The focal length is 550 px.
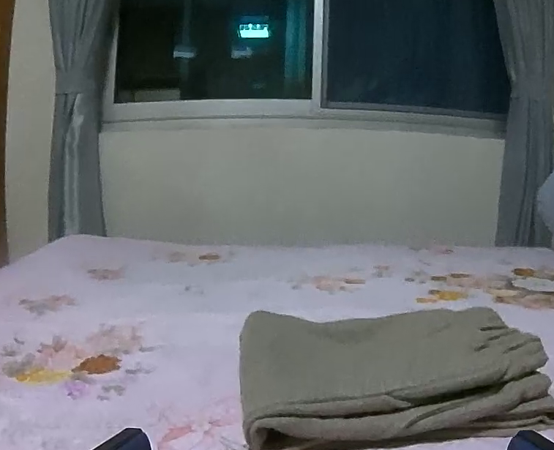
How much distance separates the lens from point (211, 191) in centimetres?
200.6

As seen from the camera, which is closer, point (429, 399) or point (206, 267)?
point (429, 399)

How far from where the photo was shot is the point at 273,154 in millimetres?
2007

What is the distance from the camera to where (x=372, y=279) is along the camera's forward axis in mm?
1032

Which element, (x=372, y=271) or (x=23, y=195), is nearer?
(x=372, y=271)

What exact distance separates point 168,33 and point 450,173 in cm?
122.4

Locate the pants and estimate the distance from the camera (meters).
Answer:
[389, 376], 0.432 meters

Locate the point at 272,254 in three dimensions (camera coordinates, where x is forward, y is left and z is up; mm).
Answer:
(1318, 11, -70)

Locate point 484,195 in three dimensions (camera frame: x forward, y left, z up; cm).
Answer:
(201.9, -79.8, 13.1)

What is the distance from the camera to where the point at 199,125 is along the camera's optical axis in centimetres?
200.8

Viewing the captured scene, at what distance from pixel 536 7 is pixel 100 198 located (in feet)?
5.977

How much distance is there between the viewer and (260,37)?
2.050m

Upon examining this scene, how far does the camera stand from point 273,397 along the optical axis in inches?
15.79

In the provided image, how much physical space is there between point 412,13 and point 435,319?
1.791m

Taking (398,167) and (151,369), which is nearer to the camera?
(151,369)

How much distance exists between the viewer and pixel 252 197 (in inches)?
79.01

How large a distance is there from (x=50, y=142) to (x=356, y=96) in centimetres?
118.5

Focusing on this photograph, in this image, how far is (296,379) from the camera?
43.3cm
